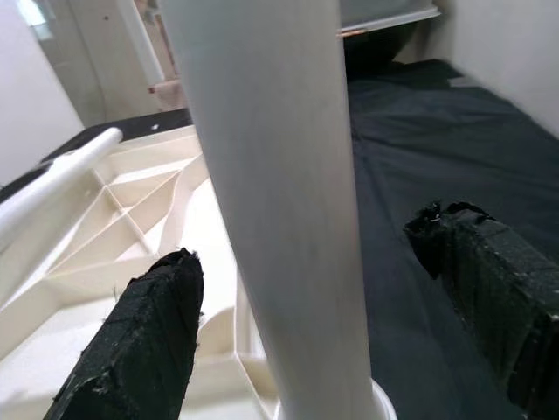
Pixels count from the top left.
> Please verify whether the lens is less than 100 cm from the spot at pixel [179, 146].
yes
